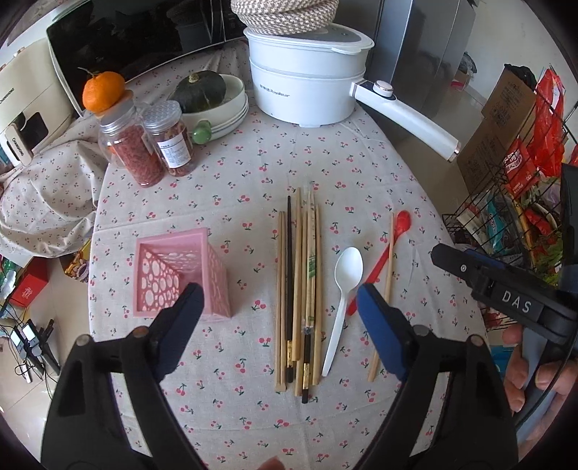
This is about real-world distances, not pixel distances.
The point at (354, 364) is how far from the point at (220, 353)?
15.9cm.
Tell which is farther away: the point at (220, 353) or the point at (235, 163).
The point at (235, 163).
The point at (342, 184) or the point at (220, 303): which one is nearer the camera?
The point at (220, 303).
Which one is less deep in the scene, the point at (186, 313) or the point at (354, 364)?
The point at (186, 313).
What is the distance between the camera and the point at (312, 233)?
28.8cm.
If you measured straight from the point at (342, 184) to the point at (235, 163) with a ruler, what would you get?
17.7cm.
